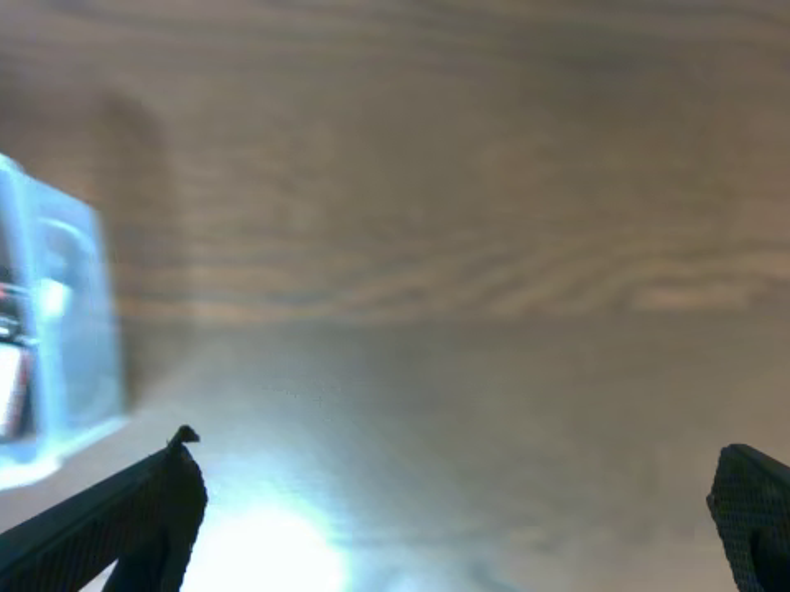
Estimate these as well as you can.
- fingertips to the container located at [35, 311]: 297 mm.
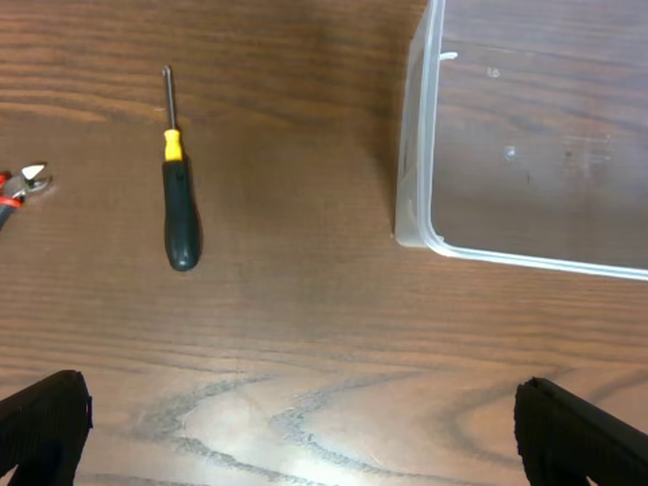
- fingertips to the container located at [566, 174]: 328 mm.
